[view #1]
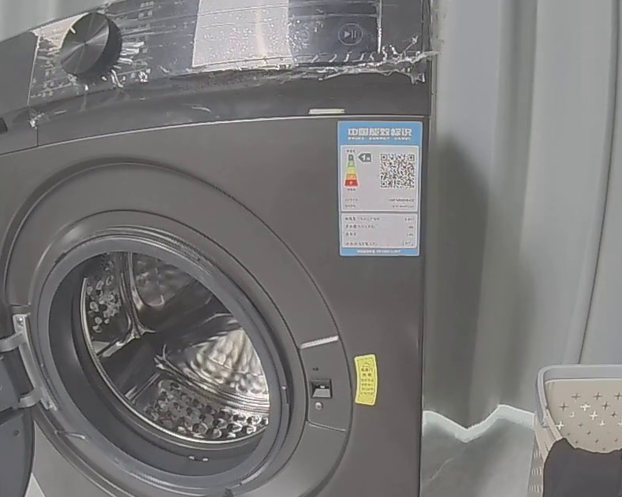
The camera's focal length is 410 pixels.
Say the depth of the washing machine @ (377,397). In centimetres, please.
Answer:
37.6 cm
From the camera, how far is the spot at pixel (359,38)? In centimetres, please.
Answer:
29.8 cm
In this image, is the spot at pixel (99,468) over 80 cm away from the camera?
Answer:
nope
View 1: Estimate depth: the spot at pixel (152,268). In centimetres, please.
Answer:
76.8 cm
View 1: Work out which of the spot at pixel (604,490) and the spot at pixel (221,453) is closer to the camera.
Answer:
the spot at pixel (604,490)
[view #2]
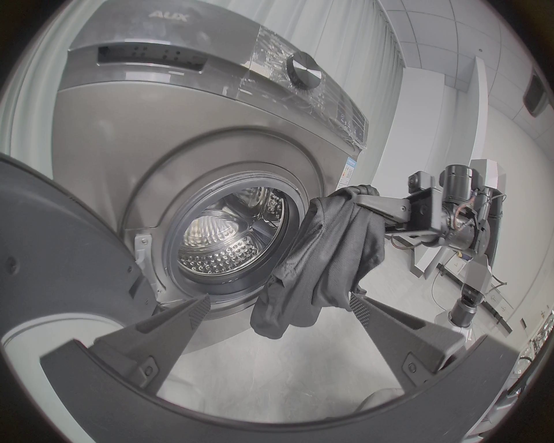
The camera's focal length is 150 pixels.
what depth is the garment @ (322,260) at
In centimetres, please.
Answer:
16.5 cm
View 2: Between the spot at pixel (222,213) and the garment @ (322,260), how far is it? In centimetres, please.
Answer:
47.9 cm
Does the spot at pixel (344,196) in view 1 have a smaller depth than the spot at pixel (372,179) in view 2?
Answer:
yep
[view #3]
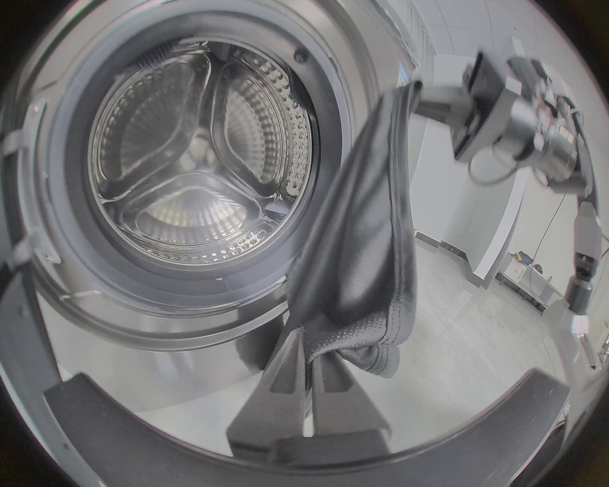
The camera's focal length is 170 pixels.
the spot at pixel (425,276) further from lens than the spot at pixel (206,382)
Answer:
yep
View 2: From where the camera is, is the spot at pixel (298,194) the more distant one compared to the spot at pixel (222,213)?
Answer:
nope
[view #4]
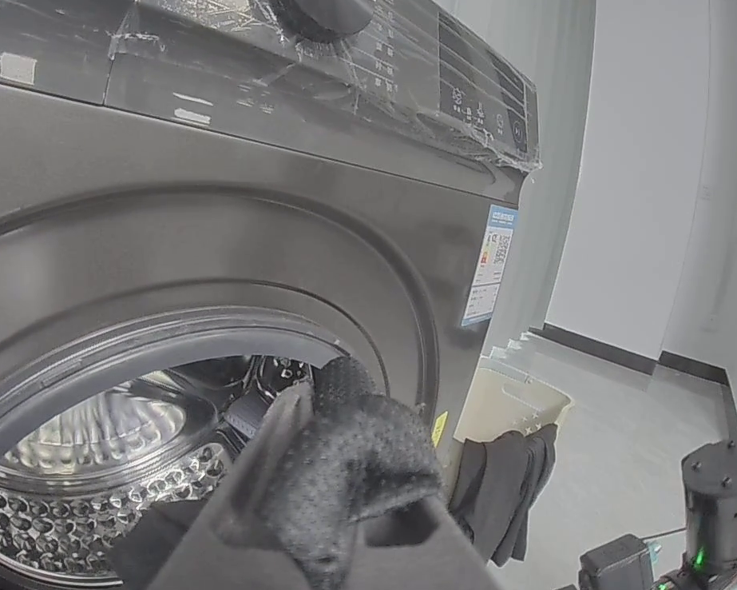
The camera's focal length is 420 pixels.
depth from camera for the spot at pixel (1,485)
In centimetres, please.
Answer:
36.4 cm
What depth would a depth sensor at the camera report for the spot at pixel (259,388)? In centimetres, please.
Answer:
63.4 cm
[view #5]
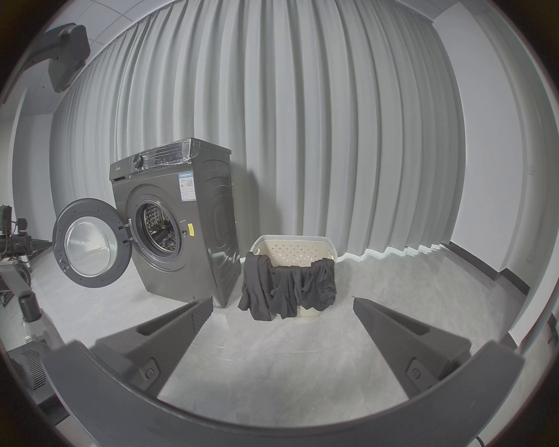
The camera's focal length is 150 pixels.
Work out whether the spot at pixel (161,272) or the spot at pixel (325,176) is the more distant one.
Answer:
the spot at pixel (325,176)
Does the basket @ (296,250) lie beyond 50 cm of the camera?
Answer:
yep
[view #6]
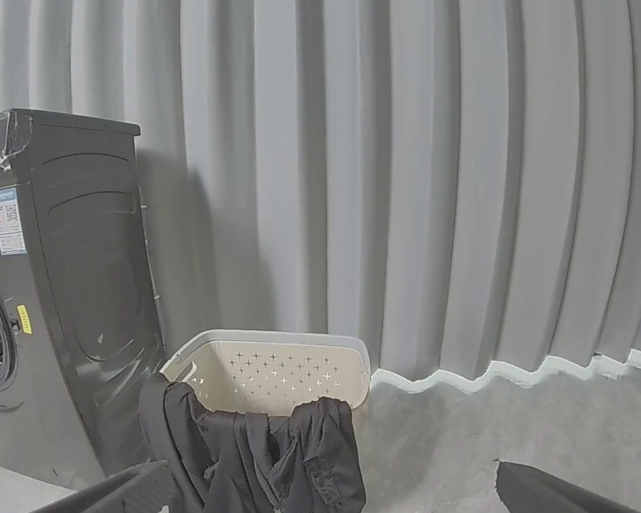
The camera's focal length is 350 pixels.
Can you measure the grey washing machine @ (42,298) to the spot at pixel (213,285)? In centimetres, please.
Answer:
55.6 cm
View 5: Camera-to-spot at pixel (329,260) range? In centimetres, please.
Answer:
57.0 cm
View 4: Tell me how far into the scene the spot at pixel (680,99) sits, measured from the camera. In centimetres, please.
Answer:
182.0 cm
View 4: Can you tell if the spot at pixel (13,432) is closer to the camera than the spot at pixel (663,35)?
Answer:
yep
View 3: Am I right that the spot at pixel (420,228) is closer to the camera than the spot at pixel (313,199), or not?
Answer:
nope
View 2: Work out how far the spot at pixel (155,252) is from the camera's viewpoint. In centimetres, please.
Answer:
18.2 cm
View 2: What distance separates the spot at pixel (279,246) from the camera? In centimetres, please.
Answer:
45.1 cm
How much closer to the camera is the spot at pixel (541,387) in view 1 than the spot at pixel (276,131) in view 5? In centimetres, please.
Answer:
44.4 cm
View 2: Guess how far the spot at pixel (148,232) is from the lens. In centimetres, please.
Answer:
16.7 cm
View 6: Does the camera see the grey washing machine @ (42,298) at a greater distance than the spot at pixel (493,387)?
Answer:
nope
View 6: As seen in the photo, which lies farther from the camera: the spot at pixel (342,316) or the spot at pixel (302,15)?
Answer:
the spot at pixel (342,316)
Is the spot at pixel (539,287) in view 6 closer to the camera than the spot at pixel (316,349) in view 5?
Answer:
nope
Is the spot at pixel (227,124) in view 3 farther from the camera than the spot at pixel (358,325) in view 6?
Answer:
nope
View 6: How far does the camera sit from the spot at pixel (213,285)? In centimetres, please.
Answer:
104.5 cm
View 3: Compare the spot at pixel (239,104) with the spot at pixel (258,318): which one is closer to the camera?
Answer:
the spot at pixel (258,318)
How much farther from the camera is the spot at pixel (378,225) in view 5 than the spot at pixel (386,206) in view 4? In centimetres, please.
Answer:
89.9 cm
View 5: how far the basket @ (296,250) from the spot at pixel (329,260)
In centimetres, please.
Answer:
29.3 cm
